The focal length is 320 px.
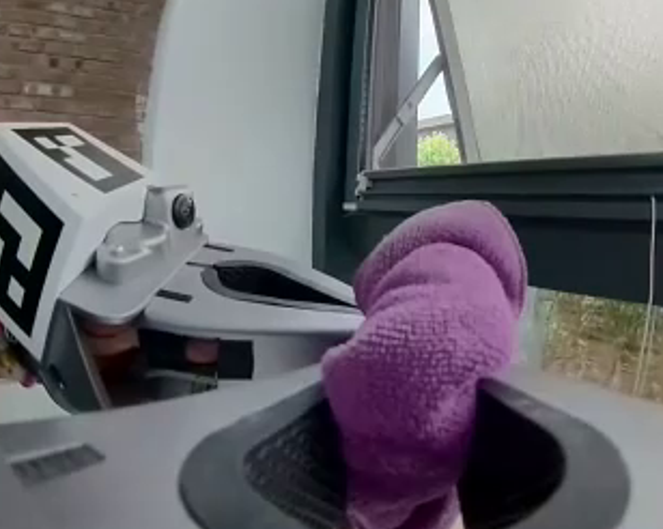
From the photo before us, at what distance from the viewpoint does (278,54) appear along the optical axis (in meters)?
0.443

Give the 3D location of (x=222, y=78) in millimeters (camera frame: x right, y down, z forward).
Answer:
(-164, -250, 413)

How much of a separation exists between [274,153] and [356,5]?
0.295 metres

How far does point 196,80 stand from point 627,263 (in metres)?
0.542

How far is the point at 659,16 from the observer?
8.46 inches

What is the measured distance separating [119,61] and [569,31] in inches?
58.38

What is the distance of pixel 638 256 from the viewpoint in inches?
8.02

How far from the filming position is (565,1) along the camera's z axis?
0.316m

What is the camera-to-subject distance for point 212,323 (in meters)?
0.119

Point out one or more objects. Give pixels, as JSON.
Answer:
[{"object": "cloth", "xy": [418, 355]}]

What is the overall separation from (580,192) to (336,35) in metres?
0.447

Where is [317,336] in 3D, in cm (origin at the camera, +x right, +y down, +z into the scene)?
(-0.6, 2.7, 12.7)

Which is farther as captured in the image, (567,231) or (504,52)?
(504,52)

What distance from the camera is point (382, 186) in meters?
0.450

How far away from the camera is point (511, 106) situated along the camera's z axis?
476 mm

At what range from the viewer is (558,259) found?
0.867 feet

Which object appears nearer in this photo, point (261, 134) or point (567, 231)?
point (567, 231)

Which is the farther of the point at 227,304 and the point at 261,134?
the point at 261,134
